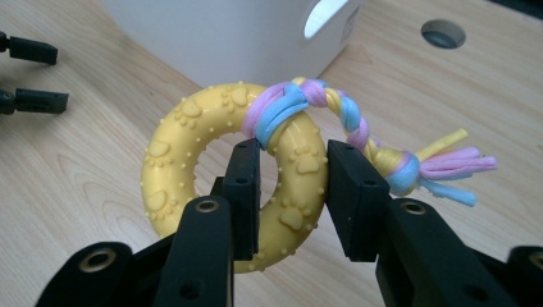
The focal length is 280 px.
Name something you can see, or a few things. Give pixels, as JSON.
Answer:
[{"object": "yellow rubber ring toy", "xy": [191, 160]}, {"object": "braided pastel rope", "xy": [359, 127]}]

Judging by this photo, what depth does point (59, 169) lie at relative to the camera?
26.5cm

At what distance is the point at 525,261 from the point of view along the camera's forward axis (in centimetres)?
5.7

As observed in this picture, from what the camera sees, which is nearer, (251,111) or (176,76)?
(251,111)

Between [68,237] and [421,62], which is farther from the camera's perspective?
[421,62]

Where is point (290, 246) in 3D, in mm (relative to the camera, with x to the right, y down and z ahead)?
(6, 31, 94)

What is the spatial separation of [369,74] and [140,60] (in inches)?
10.28

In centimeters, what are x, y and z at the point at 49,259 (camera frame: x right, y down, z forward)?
(-18.4, 8.8, 22.9)

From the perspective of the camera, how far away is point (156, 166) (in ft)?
0.332

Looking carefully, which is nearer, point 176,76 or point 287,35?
point 287,35

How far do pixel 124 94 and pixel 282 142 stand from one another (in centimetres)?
26.9

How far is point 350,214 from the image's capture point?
78 mm

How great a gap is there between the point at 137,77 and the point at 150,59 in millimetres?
28

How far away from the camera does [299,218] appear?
0.305 feet

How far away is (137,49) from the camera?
1.090 feet

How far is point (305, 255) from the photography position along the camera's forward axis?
0.727ft

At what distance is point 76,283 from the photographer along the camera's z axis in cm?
5.2

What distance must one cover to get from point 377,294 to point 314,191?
6.31 inches
